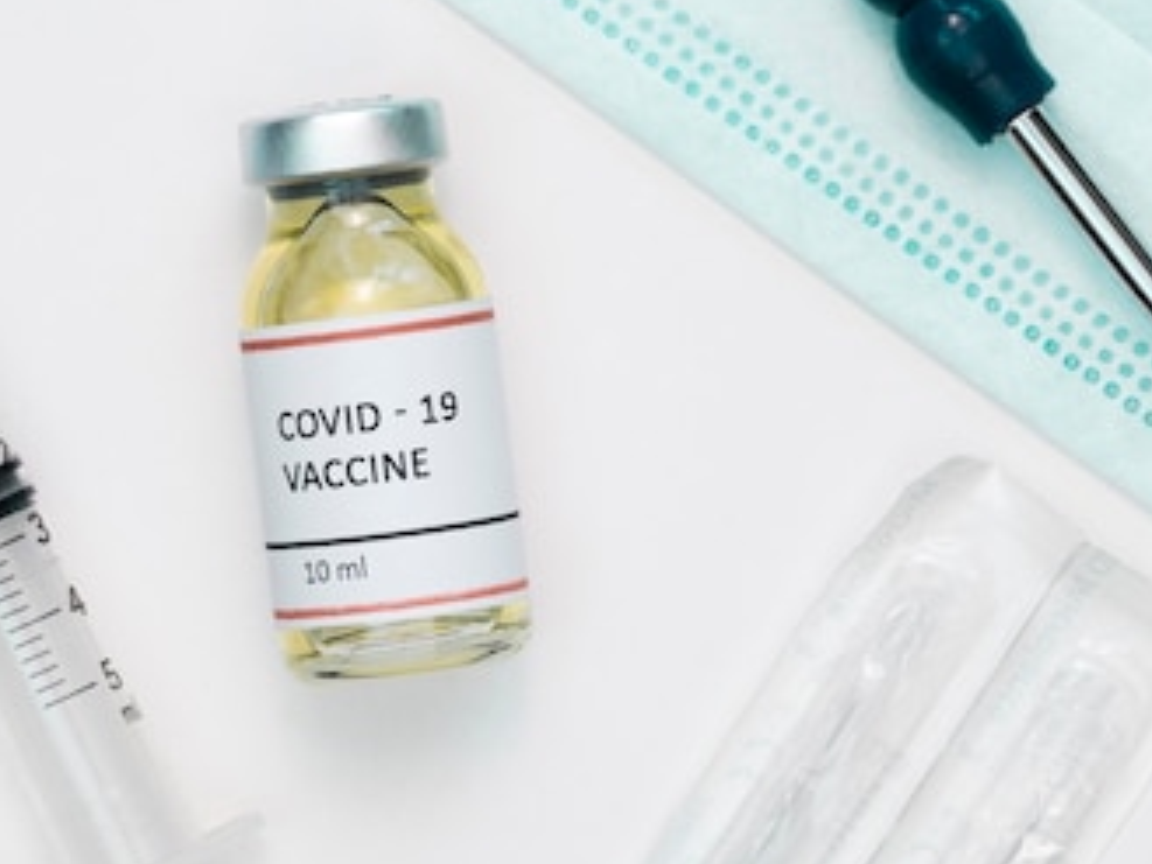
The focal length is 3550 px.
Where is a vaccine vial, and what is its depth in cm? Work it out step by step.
Position in the image: (376, 400)
Edge pixels: (341, 106), (411, 673)
Size in the image = √((411 − 341)² + (673 − 106)²) = 571 px
Actual size ≈ 5.6 cm
Distance = focal length × actual size / size in the image = 3550 × 5.6 / 571 = 34.8 cm
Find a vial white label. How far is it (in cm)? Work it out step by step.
Position in the image: (383, 466)
Edge pixels: (365, 316), (404, 617)
Size in the image = √((404 − 365)² + (617 − 316)²) = 304 px
Actual size ≈ 3.0 cm
Distance = focal length × actual size / size in the image = 3550 × 3.0 / 304 = 35.0 cm
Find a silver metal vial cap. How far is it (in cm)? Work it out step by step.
Position in the image: (344, 141)
Edge pixels: (243, 155), (442, 124)
Size in the image = √((442 − 243)² + (155 − 124)²) = 201 px
Actual size ≈ 2.0 cm
Distance = focal length × actual size / size in the image = 3550 × 2.0 / 201 = 35.3 cm
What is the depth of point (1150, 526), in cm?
37.3
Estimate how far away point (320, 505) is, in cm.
34.8
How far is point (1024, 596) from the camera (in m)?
0.37
